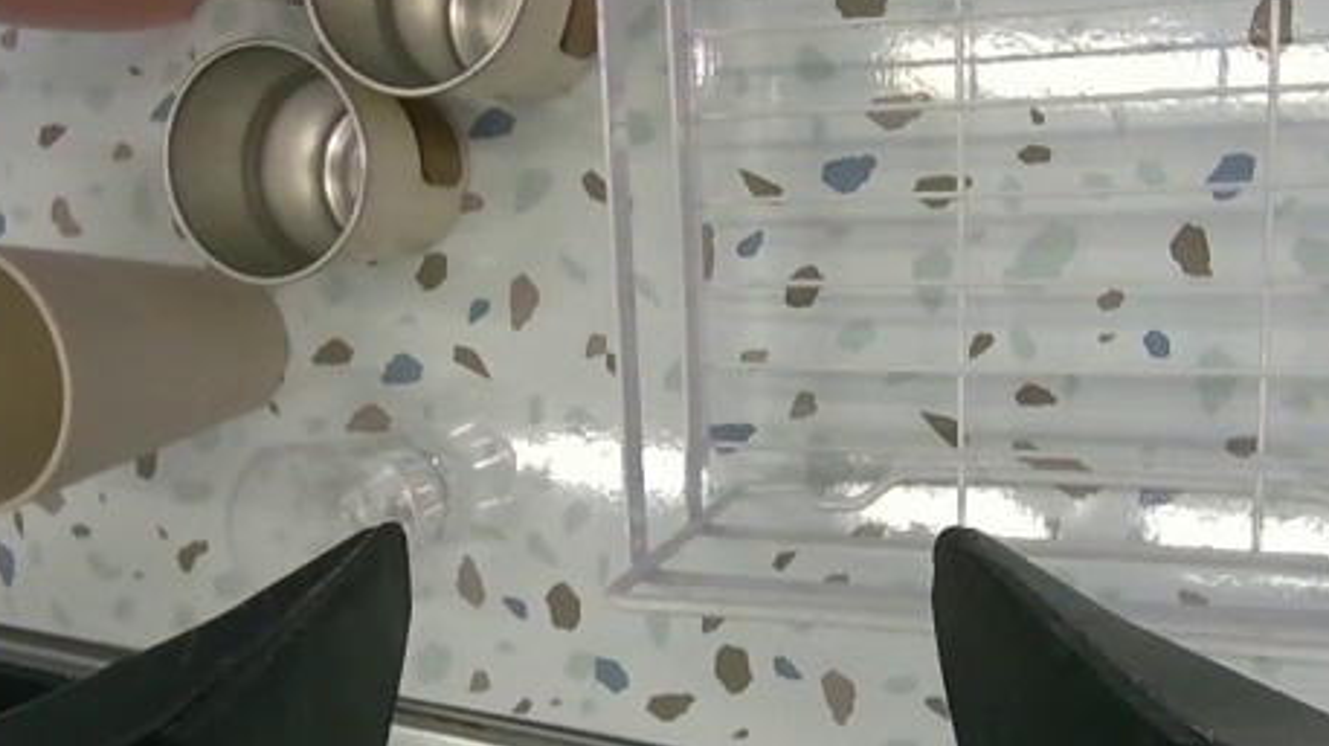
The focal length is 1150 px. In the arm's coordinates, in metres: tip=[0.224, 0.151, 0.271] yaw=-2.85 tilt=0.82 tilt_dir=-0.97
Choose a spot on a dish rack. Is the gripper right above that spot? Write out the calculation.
Dish rack: at (1098, 184)
Going straight down, the gripper lands at: (909, 395)
Error right in the picture ≈ 0.060 m
Error up in the picture ≈ 0.071 m
Picture right, in the arm's axes = (cos(yaw), sin(yaw)) = (cos(-2.85), sin(-2.85)) = (-0.958, -0.287)
Picture up, in the arm's axes = (-sin(yaw), cos(yaw)) = (0.287, -0.958)
Move = error right × picture right + error up × picture up = 0.060 × (-0.958, -0.287) + 0.071 × (0.287, -0.958) = (-0.037, -0.085) m
New position = tip + move = (0.224, 0.151) + (-0.037, -0.085) = (0.187, 0.066) m
Length of the move = √((-0.037)² + (-0.085)²) = 0.093 m
Lined up (within 0.02 m)? 0.093 ≥ 0.02, so no
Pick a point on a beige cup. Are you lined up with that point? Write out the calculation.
Beige cup: at (27, 370)
Going straight down, the gripper lands at: (909, 395)
Error right in the picture ≈ -0.302 m
Error up in the picture ≈ 0.008 m
Picture right, in the arm's axes = (cos(yaw), sin(yaw)) = (cos(-2.85), sin(-2.85)) = (-0.958, -0.287)
Picture up, in the arm's axes = (-sin(yaw), cos(yaw)) = (0.287, -0.958)
Move = error right × picture right + error up × picture up = -0.302 × (-0.958, -0.287) + 0.008 × (0.287, -0.958) = (0.292, 0.079) m
New position = tip + move = (0.224, 0.151) + (0.292, 0.079) = (0.516, 0.230) m
Length of the move = √(0.292² + 0.079²) = 0.302 m
Lined up (within 0.02 m)? 0.302 ≥ 0.02, so no
